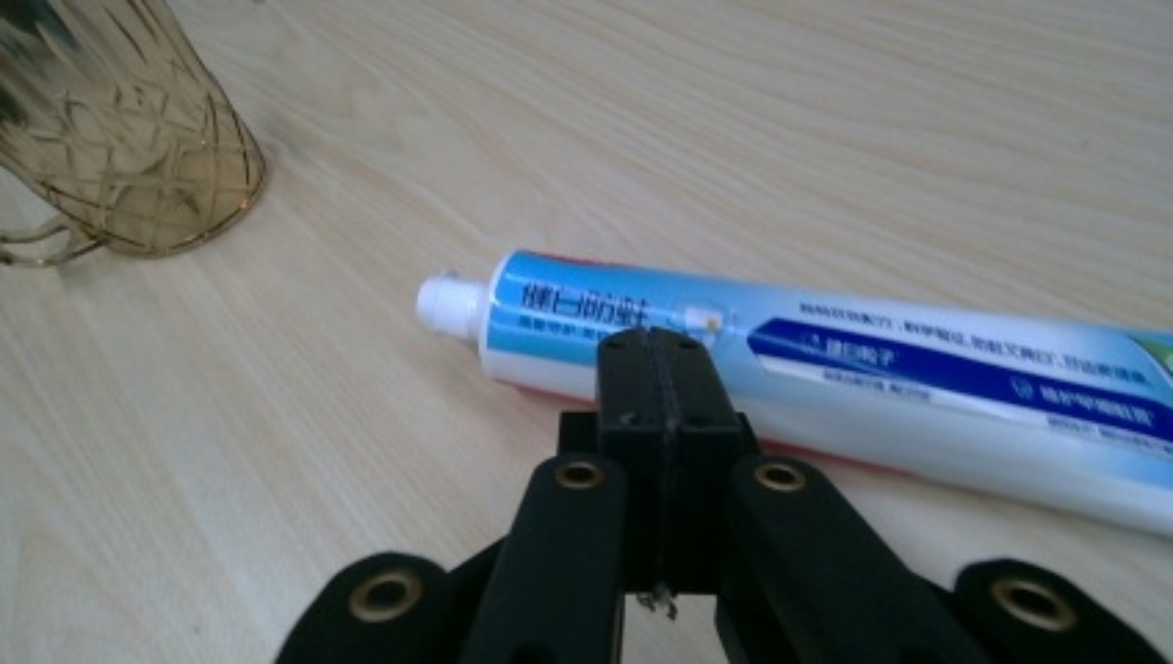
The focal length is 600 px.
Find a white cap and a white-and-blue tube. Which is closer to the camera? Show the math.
White cap: at (449, 297), depth ≈ 16.7 cm
White-and-blue tube: at (1016, 408), depth ≈ 13.2 cm
Comparison: 13.2 < 16.7
Closer: white-and-blue tube
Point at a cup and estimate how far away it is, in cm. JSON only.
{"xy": [128, 142], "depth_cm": 20.3}
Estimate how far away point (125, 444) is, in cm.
18.6
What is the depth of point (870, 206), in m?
0.20
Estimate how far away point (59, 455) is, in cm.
18.7
